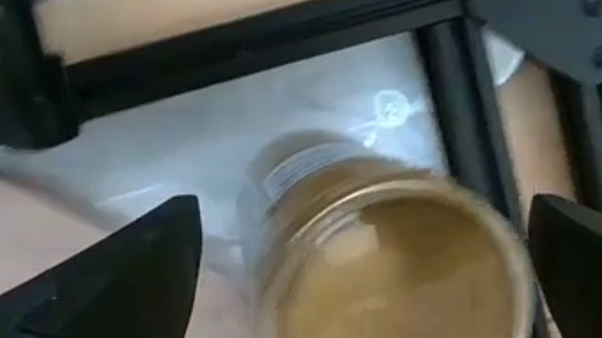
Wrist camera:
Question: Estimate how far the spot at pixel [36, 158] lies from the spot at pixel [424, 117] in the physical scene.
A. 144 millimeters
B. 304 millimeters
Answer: A

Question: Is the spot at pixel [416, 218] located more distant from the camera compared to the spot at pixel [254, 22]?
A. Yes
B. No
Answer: B

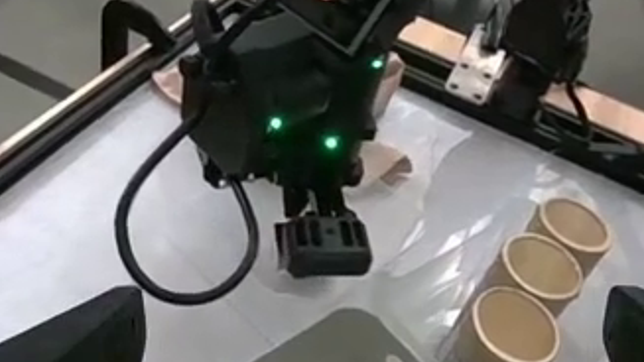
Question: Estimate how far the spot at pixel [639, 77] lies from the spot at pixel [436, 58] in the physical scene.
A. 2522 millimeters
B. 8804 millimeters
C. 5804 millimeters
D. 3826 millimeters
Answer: A

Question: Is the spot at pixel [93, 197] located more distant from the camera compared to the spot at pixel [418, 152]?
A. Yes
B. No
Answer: B

